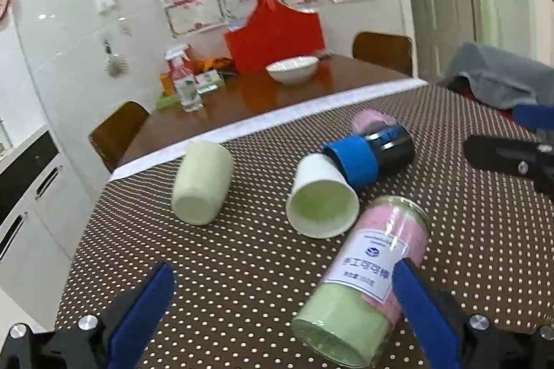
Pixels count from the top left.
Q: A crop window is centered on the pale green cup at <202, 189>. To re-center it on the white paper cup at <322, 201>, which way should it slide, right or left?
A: right
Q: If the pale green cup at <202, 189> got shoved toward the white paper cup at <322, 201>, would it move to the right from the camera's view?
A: yes
